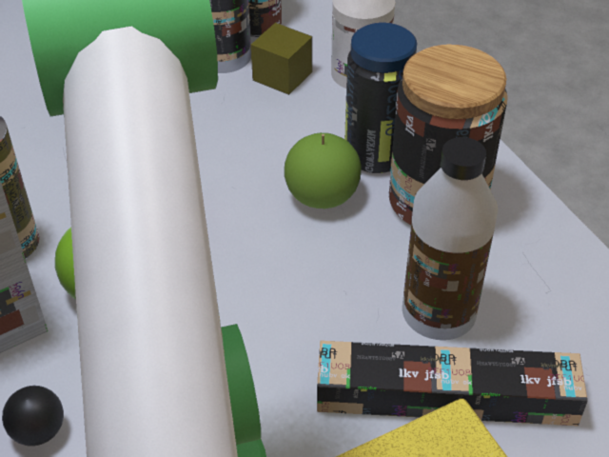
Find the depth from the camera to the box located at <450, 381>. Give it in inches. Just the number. 27.4
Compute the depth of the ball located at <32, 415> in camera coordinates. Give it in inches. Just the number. 26.4
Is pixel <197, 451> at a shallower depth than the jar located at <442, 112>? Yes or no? Yes
